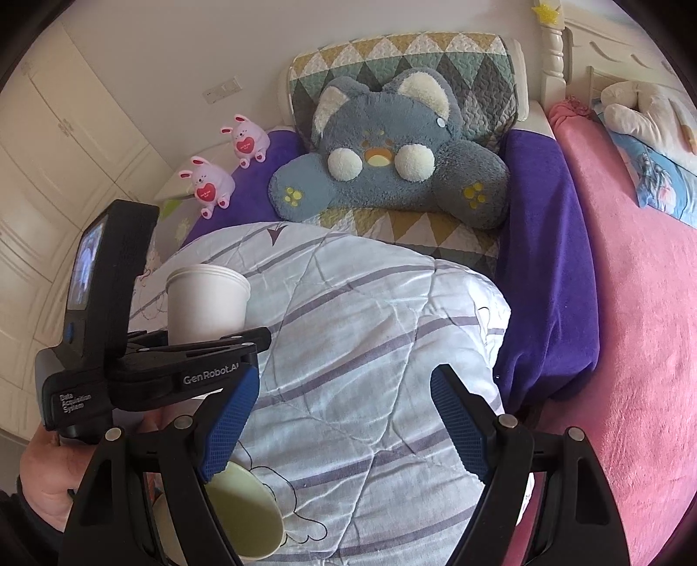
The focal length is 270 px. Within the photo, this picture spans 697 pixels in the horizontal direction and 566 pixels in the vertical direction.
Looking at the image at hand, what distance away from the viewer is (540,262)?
307mm

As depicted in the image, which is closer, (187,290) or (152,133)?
(187,290)

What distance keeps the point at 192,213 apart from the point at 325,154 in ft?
2.193

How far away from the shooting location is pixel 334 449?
0.160 metres

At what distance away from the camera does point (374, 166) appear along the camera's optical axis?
23.63 inches

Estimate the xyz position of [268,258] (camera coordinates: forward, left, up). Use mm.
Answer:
(265, 76, 41)

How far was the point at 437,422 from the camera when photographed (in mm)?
149

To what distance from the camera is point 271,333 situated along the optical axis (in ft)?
0.726

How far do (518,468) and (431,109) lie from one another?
681 mm

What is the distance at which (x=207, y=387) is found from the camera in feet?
0.383

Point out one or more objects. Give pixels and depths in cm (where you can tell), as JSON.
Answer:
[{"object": "striped quilt", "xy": [357, 348], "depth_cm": 18.7}, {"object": "pale yellow-green cup", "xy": [244, 514]}]

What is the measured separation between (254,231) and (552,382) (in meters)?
0.472

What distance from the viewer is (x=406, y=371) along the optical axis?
0.558ft

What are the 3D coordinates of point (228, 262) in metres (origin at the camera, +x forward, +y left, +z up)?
(0.286, 0.132, 0.041)

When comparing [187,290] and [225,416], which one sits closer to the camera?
[225,416]

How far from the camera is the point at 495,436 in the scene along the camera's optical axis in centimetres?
6.5

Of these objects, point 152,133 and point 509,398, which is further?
point 152,133

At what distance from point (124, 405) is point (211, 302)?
10.3 centimetres
